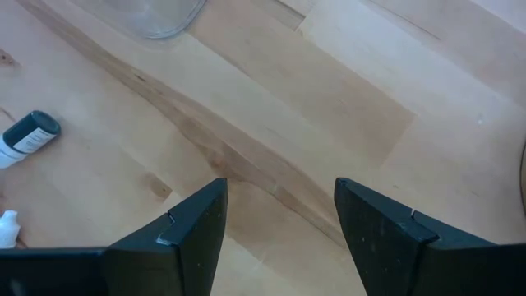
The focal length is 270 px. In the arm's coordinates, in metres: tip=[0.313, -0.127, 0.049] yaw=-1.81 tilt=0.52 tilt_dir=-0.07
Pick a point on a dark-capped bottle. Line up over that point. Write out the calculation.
Dark-capped bottle: at (29, 136)
Spot straight below the gripper: (288, 191)
Gap right in the image: about -0.158 m
Gap up in the image: about 0.031 m
Image right, in the arm's axes = (cos(yaw), sin(yaw)) = (cos(-1.81), sin(-1.81)) = (-0.237, -0.972)
Image up, in the arm's axes = (-sin(yaw), cos(yaw)) = (0.972, -0.237)
Move = gap right * image right + gap up * image up = -0.158 * (-0.237, -0.972) + 0.031 * (0.972, -0.237) = (0.068, 0.146) m
Target = tip + move = (0.313, -0.127) + (0.068, 0.146) = (0.381, 0.019) m
Distance to move = sqrt(0.068^2 + 0.146^2) = 0.161 m
Lined up before the move (within 0.02 m)? 0.161 >= 0.02, so no
